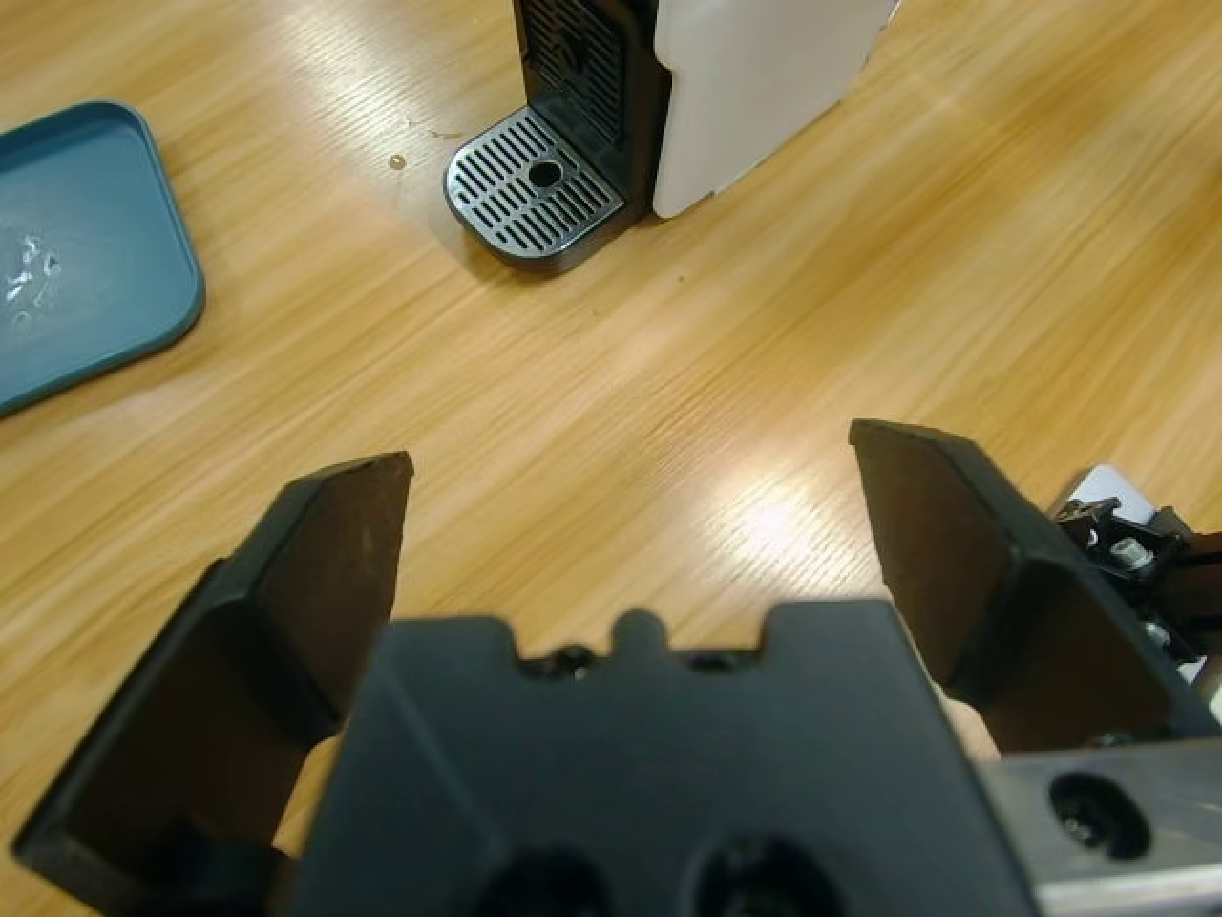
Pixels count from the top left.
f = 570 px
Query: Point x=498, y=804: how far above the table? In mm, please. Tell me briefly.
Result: Its height is 238 mm.
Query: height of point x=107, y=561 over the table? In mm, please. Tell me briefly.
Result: Its height is 0 mm.
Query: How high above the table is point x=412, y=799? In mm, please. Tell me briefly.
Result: It's 237 mm up.
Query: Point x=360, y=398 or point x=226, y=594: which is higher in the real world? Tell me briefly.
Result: It's point x=226, y=594.
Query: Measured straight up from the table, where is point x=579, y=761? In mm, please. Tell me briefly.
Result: Its height is 238 mm.
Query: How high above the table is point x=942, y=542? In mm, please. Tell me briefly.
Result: Its height is 204 mm.
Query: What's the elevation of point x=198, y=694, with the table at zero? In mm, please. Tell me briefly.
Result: It's 211 mm up.
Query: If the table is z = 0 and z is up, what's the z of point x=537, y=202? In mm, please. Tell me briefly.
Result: It's 25 mm up.
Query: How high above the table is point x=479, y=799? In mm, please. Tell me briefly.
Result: Its height is 238 mm.
